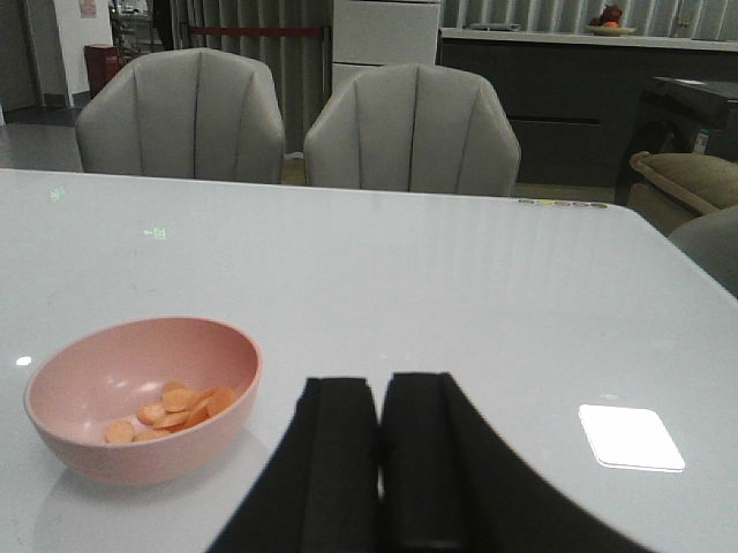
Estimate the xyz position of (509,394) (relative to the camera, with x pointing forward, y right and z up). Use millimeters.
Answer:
(438, 110, -101)

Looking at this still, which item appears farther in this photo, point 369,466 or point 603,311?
point 603,311

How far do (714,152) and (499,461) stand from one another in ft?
5.817

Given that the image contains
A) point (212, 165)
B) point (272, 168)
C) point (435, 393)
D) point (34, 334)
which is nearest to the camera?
point (435, 393)

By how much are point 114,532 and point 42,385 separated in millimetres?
96

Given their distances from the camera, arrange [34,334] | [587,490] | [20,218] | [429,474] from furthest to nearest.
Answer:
[20,218], [34,334], [587,490], [429,474]

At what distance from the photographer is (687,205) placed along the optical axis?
1358 mm

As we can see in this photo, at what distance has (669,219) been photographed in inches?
55.98

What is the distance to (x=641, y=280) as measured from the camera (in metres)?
0.640

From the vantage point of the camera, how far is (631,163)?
160.0cm

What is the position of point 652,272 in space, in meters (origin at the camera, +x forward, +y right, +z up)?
(0.661, 0.331, -0.011)

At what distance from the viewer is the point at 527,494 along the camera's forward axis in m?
0.078

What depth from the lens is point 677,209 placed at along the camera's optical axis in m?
1.397

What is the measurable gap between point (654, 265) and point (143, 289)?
57.5 centimetres

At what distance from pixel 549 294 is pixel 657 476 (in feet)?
0.838

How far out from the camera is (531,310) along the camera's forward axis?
0.563 metres

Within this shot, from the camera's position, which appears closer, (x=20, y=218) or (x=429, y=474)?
(x=429, y=474)

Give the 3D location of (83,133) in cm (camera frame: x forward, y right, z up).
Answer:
(127.9, -63.0, 29.0)

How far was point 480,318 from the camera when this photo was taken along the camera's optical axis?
54.4cm

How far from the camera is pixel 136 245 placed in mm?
670

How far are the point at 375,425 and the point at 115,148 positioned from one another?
137.6 cm

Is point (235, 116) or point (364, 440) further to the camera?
point (235, 116)

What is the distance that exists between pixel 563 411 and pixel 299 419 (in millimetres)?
366
